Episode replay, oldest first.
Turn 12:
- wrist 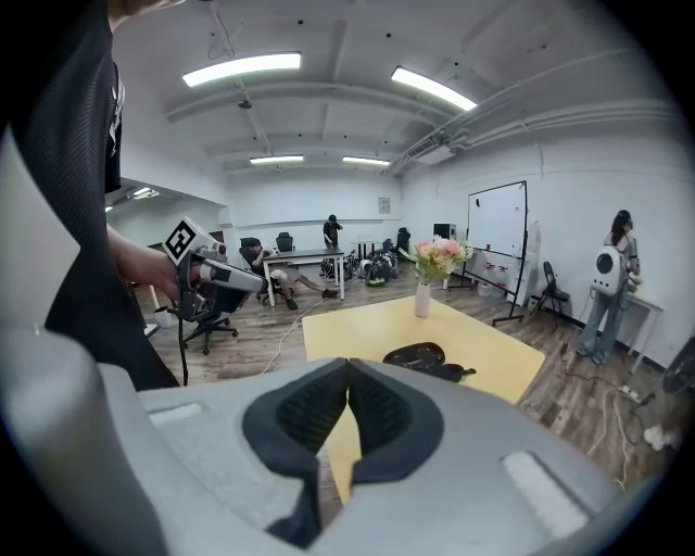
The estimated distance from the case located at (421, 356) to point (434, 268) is 0.28 metres.
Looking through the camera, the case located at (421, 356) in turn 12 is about 0.38 metres away.
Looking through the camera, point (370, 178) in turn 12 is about 5.41 metres away.
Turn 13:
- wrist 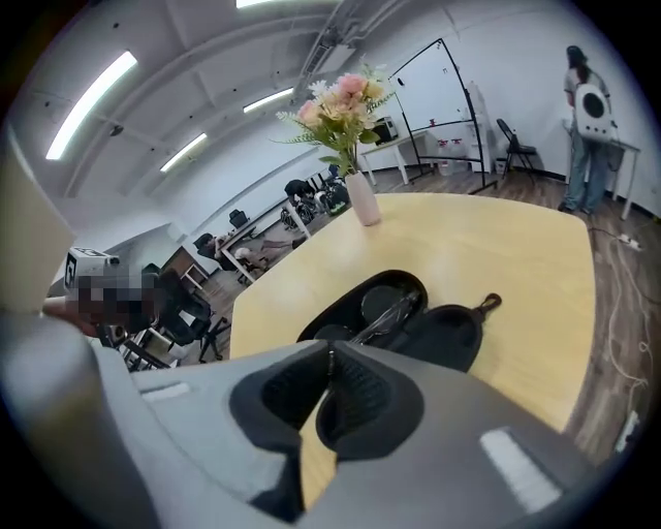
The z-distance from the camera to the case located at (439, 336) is 0.13 metres.
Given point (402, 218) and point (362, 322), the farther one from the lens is point (402, 218).
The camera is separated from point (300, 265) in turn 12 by 4.97 metres.
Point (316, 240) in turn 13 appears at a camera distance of 0.49 metres.
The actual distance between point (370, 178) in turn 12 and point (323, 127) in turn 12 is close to 2.70 metres.
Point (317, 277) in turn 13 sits 0.34 metres from the camera.
